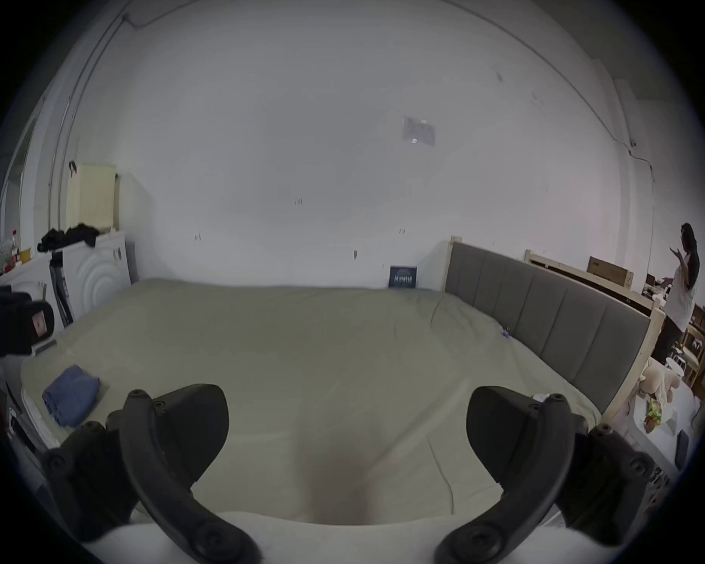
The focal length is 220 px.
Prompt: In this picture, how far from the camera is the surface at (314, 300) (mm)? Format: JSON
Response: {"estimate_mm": 1003}

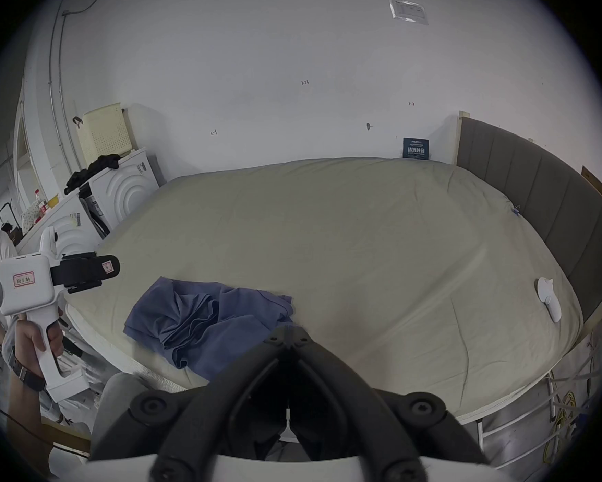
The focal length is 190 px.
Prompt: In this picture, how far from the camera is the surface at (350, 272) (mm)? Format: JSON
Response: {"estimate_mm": 402}

